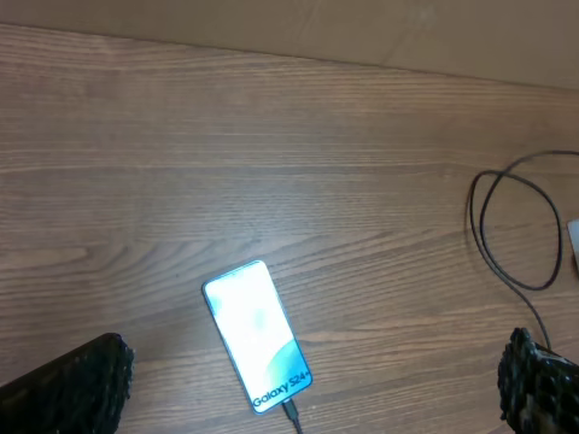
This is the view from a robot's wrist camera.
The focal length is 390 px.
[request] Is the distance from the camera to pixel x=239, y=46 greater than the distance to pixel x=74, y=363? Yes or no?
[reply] yes
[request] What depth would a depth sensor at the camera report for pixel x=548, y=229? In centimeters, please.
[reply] 62.5 cm
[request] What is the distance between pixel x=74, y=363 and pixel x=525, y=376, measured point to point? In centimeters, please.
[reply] 9.6 cm
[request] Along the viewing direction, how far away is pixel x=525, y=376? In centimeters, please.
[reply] 8.5 cm
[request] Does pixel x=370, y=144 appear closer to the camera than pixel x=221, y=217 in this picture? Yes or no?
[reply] no
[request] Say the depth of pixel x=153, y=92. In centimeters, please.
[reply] 48.9 cm
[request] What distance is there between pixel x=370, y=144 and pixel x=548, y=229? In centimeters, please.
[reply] 34.9 cm
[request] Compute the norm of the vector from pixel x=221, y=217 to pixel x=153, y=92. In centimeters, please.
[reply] 17.3 cm
